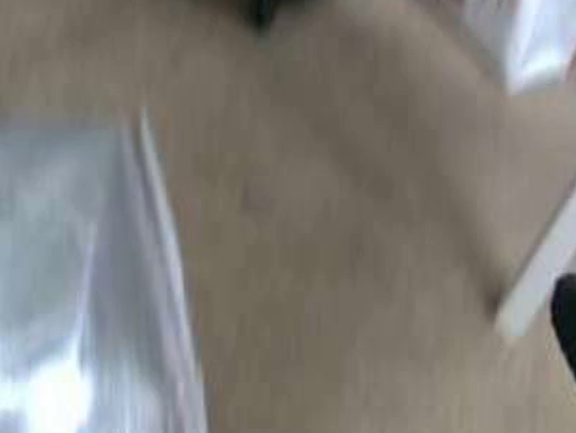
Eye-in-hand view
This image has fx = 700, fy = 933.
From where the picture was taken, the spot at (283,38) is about 39.4 inches away.
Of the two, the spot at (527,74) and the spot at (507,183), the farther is the spot at (527,74).
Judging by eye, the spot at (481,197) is 37.3 inches from the camera.
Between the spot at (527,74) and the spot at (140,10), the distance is 25.5 inches.
